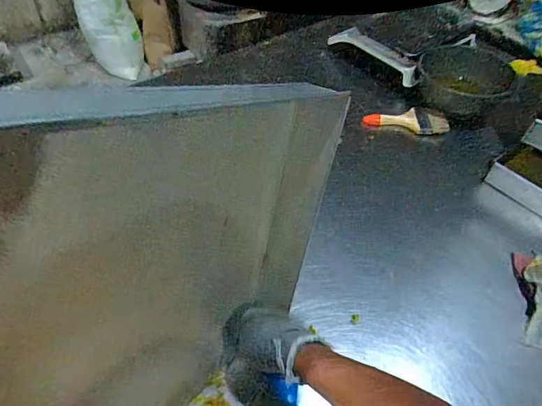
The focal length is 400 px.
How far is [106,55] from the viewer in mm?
2506

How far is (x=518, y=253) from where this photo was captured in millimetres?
814

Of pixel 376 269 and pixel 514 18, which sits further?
pixel 514 18

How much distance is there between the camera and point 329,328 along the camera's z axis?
69.4 centimetres

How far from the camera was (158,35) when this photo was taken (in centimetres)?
255.1

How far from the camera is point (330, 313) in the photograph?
70.9 centimetres

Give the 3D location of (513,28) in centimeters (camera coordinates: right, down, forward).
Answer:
(103.8, -74.8, 171.8)

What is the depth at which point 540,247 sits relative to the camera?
83.0 centimetres

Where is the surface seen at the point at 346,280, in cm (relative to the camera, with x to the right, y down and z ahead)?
(13.9, 14.2, 73.9)

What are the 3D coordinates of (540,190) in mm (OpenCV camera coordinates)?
(576, -28, 859)

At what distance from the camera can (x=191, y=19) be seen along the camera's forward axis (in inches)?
94.56

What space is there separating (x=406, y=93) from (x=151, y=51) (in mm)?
1949

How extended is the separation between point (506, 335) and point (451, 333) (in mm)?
96

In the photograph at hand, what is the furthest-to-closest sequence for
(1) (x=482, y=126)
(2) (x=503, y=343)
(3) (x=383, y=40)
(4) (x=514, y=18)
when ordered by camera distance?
(4) (x=514, y=18), (3) (x=383, y=40), (1) (x=482, y=126), (2) (x=503, y=343)

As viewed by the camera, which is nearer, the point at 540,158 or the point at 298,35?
the point at 540,158

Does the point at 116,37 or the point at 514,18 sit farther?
the point at 116,37

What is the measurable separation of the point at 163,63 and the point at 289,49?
148.0 cm

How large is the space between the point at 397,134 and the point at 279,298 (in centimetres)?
62.8

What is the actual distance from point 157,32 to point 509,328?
2.52 meters

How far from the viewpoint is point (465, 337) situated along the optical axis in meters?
0.69

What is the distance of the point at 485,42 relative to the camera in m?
1.26

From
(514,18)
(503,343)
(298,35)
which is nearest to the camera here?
(503,343)

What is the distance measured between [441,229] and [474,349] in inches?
10.11
